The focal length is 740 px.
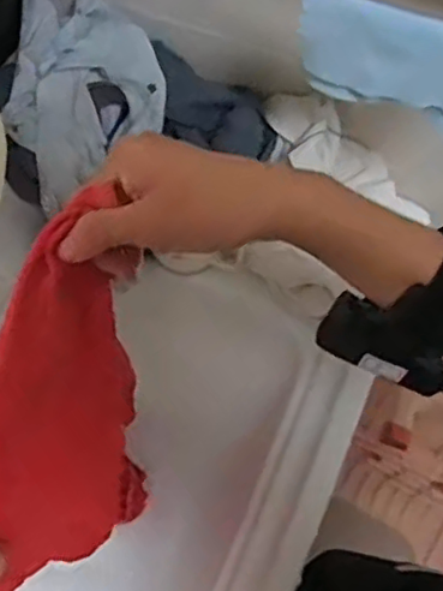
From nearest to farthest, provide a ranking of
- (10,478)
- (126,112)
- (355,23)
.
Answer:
(10,478)
(355,23)
(126,112)

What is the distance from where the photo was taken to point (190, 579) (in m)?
0.767

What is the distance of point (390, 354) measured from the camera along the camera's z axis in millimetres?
420

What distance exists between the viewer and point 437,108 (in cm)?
53.5

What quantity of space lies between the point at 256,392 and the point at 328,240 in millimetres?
485

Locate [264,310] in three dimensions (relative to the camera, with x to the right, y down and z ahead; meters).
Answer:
(0.046, 0.017, 0.836)

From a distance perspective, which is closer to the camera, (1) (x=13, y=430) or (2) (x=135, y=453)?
(1) (x=13, y=430)

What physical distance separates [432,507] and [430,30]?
42.45 inches

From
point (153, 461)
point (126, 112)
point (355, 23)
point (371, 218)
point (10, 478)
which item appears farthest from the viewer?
point (153, 461)

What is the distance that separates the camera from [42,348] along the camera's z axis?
15.64 inches

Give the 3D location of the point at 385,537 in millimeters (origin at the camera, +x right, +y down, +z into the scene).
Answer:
(307, 458, 1438)

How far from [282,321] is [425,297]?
43.4 centimetres

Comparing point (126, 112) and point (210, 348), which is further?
point (210, 348)

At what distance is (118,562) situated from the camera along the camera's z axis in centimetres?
76.7

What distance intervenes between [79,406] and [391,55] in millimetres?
311

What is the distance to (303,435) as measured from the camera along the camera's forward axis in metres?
0.728

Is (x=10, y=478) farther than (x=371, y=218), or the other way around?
(x=10, y=478)

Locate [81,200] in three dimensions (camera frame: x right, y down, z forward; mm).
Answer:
(-72, -48, 372)

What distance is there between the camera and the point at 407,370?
0.419 m

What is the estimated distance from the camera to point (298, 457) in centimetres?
71.7

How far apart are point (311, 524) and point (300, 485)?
36 millimetres

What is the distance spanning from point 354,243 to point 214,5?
442 millimetres

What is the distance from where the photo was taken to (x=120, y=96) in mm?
730
